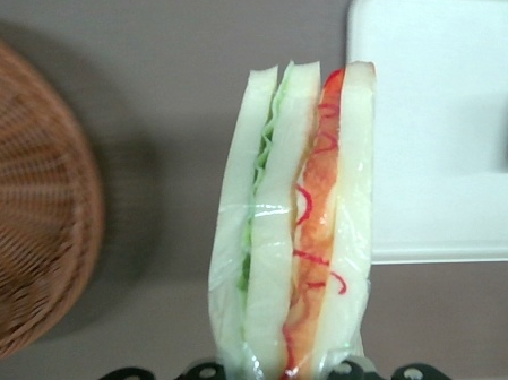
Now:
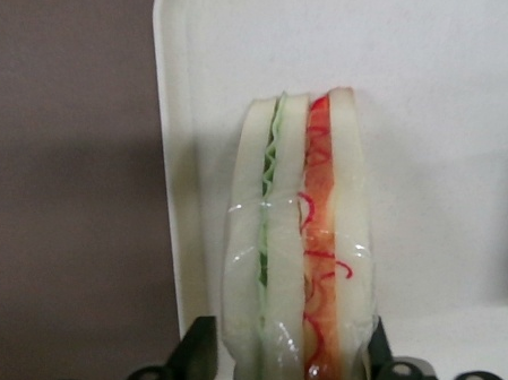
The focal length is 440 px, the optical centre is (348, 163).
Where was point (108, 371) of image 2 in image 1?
hidden
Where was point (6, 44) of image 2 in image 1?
[273, 24]
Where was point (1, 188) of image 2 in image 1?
hidden
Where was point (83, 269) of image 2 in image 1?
hidden
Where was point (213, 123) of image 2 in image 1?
hidden
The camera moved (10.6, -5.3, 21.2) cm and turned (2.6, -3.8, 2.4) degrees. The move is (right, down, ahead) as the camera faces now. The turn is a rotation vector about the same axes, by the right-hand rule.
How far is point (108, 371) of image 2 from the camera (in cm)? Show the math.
Same point in image 1: hidden, so can't triangulate
Depth by eye ≈ 22.1 cm
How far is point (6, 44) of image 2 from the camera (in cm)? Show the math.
Same point in image 1: (273, 24)
Lens distortion: small
Corrected for the turn = (273, 24) rotated by (-2.6, 3.8, -2.4) degrees = (298, 49)
Parallax in x = 298 − 6 = 292 px
Pixels from centre = 298 − 348 = -50 px
Depth = (focal length × move right − pixels from centre × move ahead) ÷ parallax = (440 × 10.6 − (-50) × 21.2) ÷ 292 = (4664 − (-1060)) ÷ 292 = 5724 ÷ 292 = 19.6 cm
